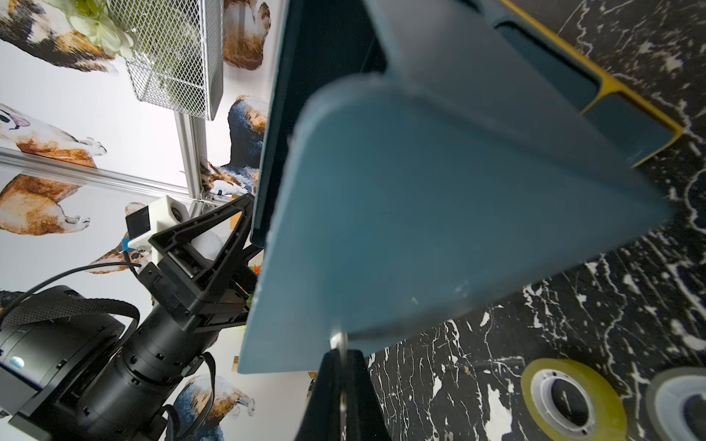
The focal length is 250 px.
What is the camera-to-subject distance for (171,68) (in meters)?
0.360

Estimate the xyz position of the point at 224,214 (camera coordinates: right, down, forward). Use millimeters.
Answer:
(-105, -7, 222)

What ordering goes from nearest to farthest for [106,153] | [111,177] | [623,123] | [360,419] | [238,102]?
1. [360,419]
2. [623,123]
3. [238,102]
4. [106,153]
5. [111,177]

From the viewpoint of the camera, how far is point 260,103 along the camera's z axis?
0.544 metres

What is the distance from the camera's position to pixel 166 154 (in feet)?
2.166

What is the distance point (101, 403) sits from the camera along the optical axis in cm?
19.7

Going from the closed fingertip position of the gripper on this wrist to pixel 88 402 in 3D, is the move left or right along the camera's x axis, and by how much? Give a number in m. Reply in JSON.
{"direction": "left", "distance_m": 0.203}

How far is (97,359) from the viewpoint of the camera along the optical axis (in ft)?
0.676

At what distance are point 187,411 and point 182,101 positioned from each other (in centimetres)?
59.2

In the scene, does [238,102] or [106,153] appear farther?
[106,153]

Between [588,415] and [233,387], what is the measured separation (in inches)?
25.67

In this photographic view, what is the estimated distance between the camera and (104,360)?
0.210 metres

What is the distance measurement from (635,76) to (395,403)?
392 millimetres

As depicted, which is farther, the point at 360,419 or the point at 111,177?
the point at 111,177

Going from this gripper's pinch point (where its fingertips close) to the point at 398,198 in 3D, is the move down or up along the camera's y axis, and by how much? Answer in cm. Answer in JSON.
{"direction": "up", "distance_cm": 5.5}

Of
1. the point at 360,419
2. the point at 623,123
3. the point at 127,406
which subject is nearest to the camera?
the point at 360,419

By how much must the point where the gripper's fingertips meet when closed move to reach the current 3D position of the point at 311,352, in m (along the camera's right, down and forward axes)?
(-0.015, 0.004, 0.017)

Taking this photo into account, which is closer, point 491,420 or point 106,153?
point 491,420

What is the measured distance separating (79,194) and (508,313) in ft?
3.253

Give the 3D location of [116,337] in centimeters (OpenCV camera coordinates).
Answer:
(-19.8, 9.3, 21.6)

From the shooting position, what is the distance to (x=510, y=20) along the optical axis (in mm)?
96

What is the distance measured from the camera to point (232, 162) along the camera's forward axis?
68.8 centimetres

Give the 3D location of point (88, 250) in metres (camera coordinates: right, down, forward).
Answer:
(-0.646, 0.063, 0.626)

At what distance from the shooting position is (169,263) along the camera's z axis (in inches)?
7.38

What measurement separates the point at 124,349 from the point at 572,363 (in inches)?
13.40

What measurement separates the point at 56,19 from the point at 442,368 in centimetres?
78.6

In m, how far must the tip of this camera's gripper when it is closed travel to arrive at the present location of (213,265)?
0.149
